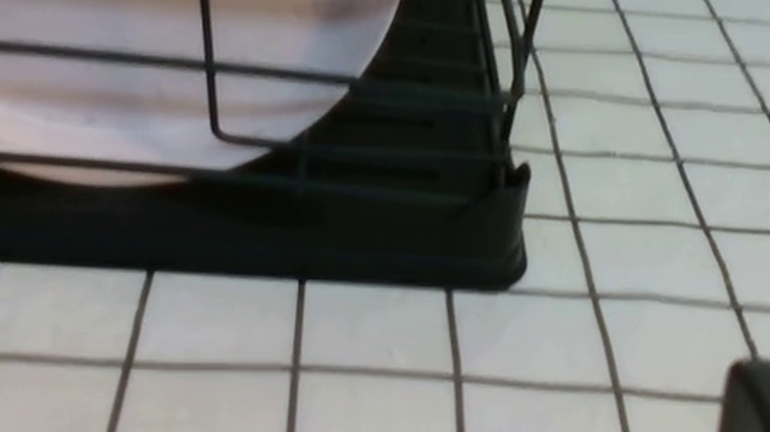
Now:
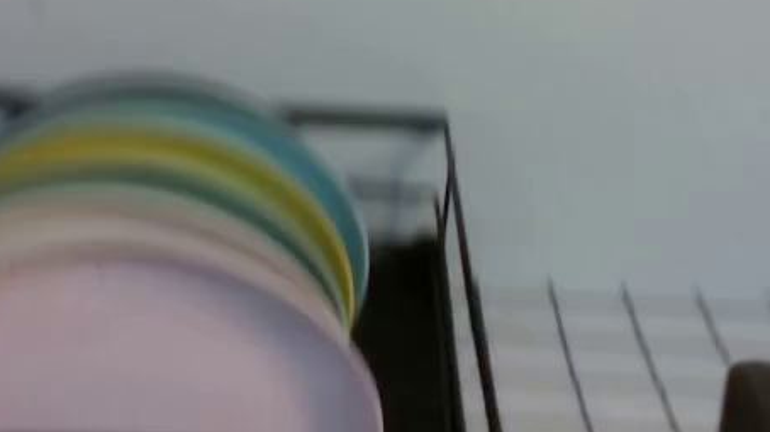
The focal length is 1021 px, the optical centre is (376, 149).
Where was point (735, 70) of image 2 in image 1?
out of view
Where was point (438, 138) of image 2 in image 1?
out of view
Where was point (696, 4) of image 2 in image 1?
out of view
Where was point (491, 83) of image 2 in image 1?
out of view
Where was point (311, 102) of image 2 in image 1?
out of view
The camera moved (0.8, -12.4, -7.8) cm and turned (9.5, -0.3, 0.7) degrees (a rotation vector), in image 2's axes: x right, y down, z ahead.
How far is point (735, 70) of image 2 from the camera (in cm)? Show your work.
In image 1: out of view, so can't triangulate
Depth by eye ≈ 57.5 cm
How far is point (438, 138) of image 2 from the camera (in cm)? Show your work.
In image 1: out of view, so can't triangulate
Depth by eye ≈ 58.6 cm
